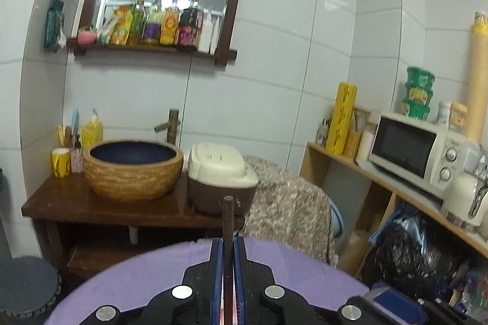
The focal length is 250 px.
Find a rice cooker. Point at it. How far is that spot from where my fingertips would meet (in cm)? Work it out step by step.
Where the fingertips would meet: at (228, 246), depth ≈ 13.1 cm
Rice cooker: at (219, 172), depth ≈ 72.1 cm
Forward = object depth - fingertip depth = 72.1 - 13.1 = 59.0 cm
Right of the fingertips ≈ -2.6 cm
Down from the fingertips ≈ -6.4 cm
Total distance = sqrt(forward^2 + right^2 + down^2) = sqrt(59.0^2 + (-2.6)^2 + (-6.4)^2) = 59.4 cm
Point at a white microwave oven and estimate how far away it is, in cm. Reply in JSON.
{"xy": [427, 154], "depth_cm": 68.7}
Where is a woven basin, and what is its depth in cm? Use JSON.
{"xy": [128, 170], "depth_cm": 69.8}
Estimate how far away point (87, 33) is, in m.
0.75
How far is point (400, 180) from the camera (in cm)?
84.4
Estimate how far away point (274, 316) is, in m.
0.07
